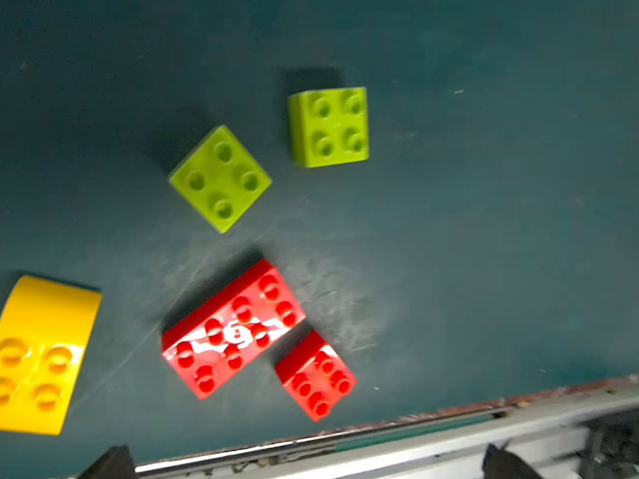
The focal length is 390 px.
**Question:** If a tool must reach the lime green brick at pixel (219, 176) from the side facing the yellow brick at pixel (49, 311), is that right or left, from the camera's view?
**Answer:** left

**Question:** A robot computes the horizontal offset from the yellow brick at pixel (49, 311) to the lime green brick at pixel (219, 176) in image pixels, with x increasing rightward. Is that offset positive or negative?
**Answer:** positive

